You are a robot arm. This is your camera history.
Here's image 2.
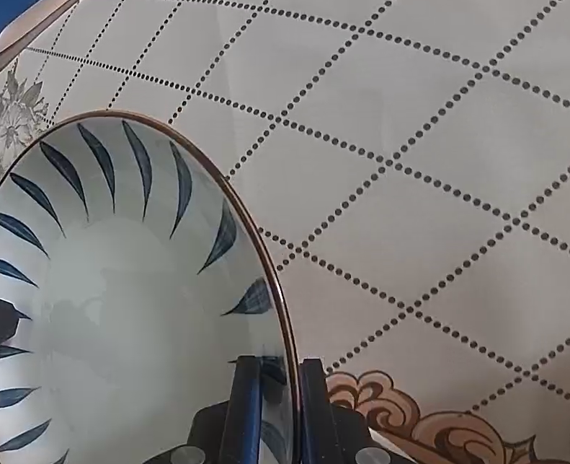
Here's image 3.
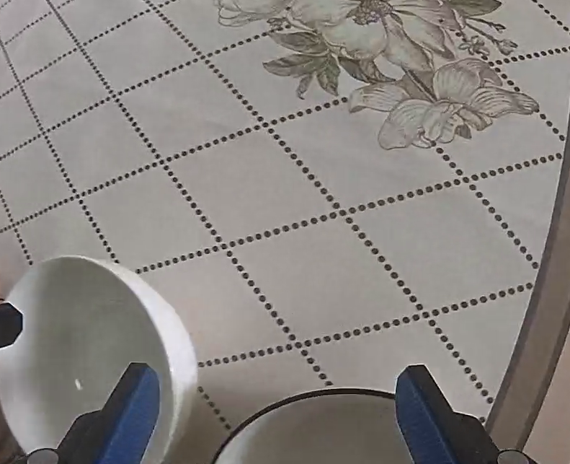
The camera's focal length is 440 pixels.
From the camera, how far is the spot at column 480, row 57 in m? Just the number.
0.212
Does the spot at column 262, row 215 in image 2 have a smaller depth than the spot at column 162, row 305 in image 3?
No.
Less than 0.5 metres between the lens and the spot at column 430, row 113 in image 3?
Yes.
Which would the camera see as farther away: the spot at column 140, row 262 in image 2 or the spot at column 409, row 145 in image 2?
spot at column 409, row 145 in image 2
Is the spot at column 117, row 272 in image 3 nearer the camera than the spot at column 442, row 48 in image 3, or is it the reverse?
spot at column 117, row 272 in image 3
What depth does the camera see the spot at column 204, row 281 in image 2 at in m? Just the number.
0.136
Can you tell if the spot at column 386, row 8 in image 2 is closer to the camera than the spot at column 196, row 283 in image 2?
No.
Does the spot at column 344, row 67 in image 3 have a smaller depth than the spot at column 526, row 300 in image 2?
No.
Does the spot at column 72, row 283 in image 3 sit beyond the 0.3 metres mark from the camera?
No.
